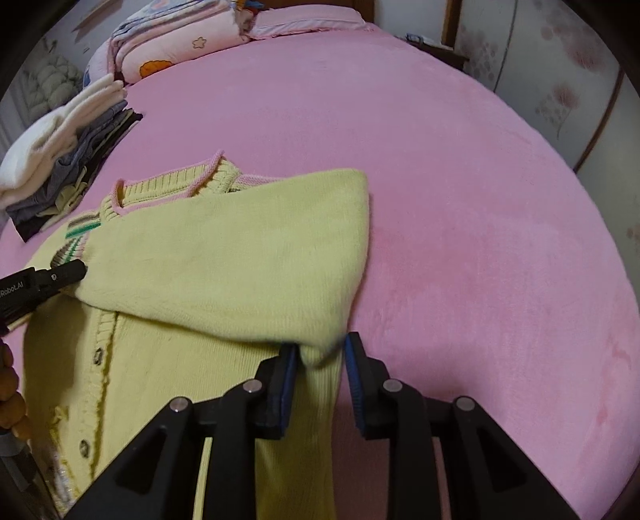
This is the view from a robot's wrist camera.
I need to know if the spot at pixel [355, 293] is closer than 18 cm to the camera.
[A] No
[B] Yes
[B] Yes
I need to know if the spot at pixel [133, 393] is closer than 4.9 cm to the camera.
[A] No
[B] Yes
[A] No
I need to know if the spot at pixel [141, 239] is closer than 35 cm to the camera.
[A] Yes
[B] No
[A] Yes
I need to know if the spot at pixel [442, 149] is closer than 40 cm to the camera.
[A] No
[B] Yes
[B] Yes
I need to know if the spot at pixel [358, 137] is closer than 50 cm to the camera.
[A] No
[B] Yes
[B] Yes
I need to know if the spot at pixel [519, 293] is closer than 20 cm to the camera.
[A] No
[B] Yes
[B] Yes
